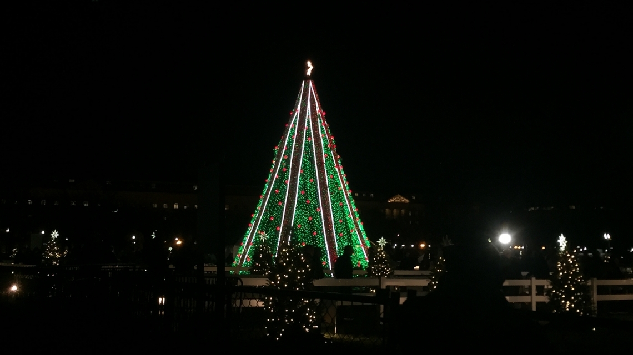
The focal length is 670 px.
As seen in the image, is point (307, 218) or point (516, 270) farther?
point (307, 218)

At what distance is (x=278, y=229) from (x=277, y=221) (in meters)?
0.33

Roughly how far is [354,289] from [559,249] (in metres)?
5.60

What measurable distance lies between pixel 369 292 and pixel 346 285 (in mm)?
2255

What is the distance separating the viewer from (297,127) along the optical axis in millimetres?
23422

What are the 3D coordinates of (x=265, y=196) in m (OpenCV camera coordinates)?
(-1.80, 0.66, 23.75)

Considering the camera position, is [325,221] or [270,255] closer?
[270,255]

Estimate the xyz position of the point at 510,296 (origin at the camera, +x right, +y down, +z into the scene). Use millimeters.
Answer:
(3957, 2429, 13648)

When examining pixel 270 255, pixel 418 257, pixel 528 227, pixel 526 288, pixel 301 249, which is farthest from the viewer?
pixel 528 227

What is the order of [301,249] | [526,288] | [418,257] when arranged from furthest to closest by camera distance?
[418,257], [526,288], [301,249]

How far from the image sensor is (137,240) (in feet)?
196

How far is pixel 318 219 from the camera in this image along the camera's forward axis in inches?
908

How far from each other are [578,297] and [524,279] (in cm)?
163

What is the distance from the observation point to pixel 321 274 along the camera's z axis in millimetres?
13250

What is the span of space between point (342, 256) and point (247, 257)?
33.1 feet

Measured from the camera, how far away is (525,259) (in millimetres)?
17672

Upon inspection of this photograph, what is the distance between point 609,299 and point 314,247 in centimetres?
625

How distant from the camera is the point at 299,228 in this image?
22.8m

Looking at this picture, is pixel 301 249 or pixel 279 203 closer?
pixel 301 249

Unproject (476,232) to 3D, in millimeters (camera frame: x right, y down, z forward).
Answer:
(796, 275, 3336)

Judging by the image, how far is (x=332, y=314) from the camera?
10.9m

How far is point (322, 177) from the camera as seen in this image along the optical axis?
76.4 feet

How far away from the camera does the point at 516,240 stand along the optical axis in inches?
2024
